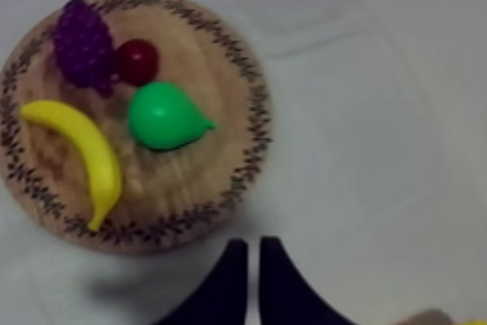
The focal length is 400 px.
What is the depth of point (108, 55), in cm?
36.5
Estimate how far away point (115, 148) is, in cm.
37.9
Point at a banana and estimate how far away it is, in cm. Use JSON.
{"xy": [52, 114], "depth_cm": 33.8}
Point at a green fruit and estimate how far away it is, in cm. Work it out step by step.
Position in the image: (168, 121)
Endpoints: (138, 143), (188, 97)
Size in the image = √((188 - 138)² + (143 - 97)²) = 68 px
Physical size ≈ 6.2 cm
Distance = focal length × physical size / size in the image = 400 × 6.2 / 68 = 36.5 cm
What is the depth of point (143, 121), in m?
0.346
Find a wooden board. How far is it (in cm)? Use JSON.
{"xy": [187, 183], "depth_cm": 38.8}
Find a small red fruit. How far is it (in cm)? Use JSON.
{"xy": [137, 53], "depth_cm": 36.8}
